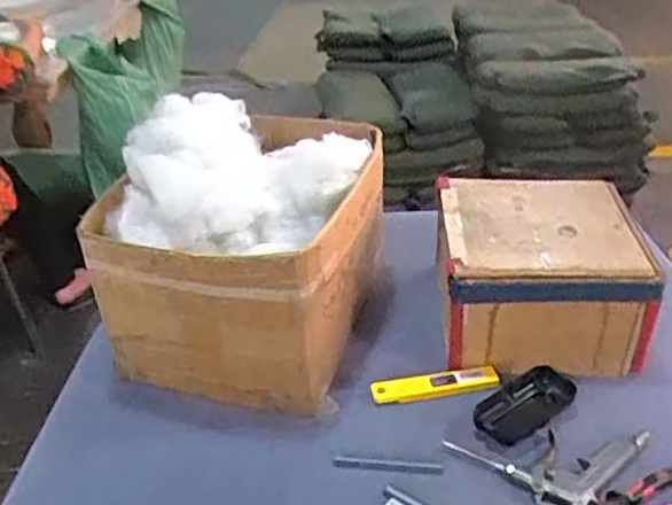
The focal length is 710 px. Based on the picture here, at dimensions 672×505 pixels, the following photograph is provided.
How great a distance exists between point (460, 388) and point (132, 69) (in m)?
1.849

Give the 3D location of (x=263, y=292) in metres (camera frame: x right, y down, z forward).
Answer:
(-0.066, 0.036, 0.643)

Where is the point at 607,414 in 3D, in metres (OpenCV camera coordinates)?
(0.266, 0.159, 0.694)

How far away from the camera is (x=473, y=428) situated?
68.8cm

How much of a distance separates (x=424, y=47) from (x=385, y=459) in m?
1.563

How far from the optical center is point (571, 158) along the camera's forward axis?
1823 mm

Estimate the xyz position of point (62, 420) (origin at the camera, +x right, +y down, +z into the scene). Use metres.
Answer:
(-0.280, 0.172, 0.725)

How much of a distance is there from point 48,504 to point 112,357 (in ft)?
0.579

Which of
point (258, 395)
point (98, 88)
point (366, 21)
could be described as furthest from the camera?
point (98, 88)

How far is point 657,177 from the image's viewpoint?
7.469 feet

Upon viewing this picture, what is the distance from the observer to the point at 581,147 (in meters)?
1.810

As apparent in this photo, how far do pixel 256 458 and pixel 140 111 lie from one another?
1.989m

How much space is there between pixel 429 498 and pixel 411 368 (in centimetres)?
20.0

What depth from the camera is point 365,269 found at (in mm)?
790

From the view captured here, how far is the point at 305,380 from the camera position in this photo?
2.311ft

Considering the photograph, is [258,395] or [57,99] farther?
[57,99]

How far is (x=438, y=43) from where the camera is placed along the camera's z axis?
2030 mm

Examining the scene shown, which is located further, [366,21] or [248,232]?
[366,21]

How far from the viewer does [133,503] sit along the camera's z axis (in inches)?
26.30

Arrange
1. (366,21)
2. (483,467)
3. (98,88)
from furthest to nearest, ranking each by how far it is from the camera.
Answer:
(98,88)
(366,21)
(483,467)

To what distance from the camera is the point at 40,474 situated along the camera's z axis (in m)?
0.677

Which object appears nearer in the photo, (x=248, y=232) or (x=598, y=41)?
(x=248, y=232)

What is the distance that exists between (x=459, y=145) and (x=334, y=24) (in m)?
0.449
